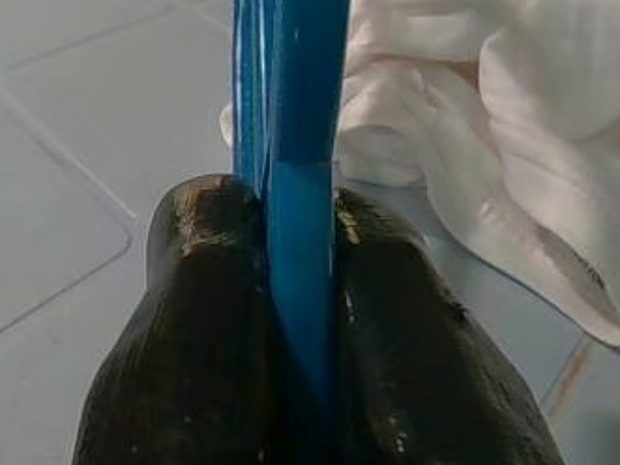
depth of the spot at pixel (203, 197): 81 millimetres
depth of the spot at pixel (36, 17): 325 millimetres
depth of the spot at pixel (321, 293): 72 millimetres
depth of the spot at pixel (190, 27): 327 millimetres
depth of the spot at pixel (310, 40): 68 millimetres
